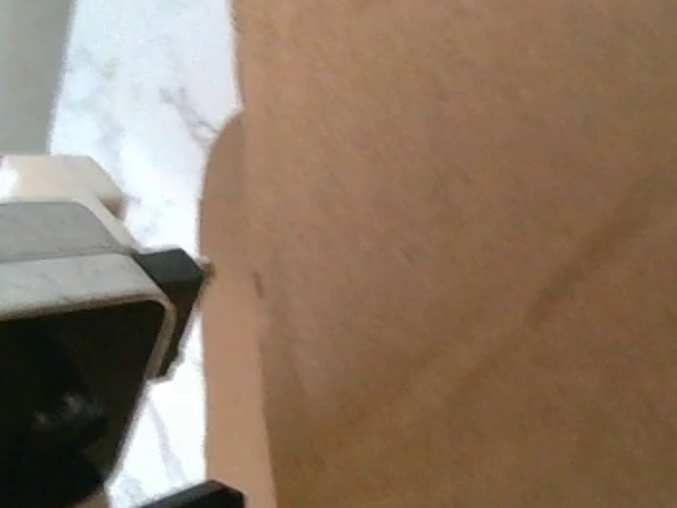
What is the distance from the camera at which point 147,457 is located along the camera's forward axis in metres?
0.461

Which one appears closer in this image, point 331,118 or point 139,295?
point 331,118

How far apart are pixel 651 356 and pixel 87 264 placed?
70 mm

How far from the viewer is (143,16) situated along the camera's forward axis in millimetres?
469

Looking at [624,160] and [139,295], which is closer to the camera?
[624,160]

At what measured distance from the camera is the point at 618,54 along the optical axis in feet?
0.207

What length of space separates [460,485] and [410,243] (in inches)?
0.97

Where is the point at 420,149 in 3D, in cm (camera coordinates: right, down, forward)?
(0.8, -1.0, 7.4)

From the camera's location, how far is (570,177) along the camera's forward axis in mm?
66

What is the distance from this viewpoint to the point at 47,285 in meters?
0.095

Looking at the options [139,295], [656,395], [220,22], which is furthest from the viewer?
[220,22]

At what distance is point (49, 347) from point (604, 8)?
2.98 inches

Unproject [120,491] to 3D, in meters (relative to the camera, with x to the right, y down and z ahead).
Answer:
(-0.134, 0.148, 0.484)

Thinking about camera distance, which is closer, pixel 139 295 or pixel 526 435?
pixel 526 435

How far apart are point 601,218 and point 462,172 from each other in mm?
14

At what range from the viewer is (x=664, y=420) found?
0.063m

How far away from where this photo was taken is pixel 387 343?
77 millimetres

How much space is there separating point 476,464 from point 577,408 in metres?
0.012

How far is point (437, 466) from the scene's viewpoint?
0.075m

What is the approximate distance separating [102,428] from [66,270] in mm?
30

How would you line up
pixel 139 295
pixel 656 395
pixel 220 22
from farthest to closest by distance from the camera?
pixel 220 22
pixel 139 295
pixel 656 395

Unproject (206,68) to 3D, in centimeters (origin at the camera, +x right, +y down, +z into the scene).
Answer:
(-6.8, -9.7, 41.5)

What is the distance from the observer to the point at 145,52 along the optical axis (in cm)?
46.7
